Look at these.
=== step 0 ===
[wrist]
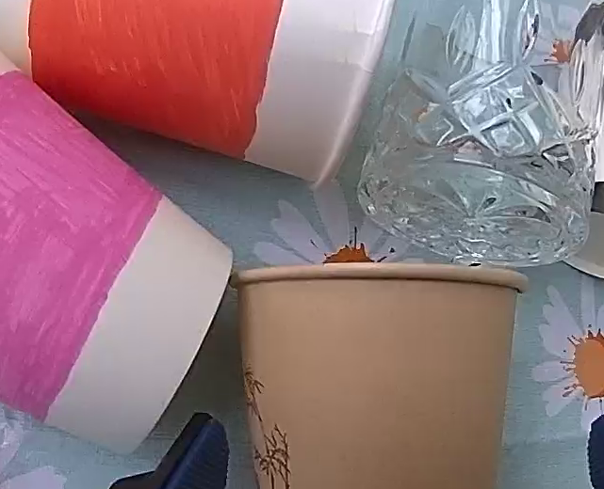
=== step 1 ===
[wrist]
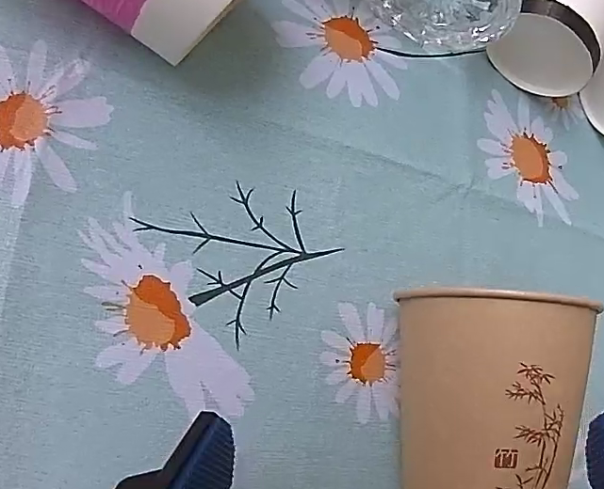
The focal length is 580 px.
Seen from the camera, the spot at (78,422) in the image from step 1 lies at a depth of 15.7 cm.
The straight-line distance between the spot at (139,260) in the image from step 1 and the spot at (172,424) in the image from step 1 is 5.1 cm.
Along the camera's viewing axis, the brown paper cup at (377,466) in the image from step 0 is 10.6 cm out.
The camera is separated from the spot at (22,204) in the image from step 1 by 16.4 cm.
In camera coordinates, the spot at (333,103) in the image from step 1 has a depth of 22.2 cm.
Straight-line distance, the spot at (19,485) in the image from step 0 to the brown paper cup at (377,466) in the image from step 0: 9.8 cm.
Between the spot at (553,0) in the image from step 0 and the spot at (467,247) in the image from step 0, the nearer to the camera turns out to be the spot at (553,0) in the image from step 0.
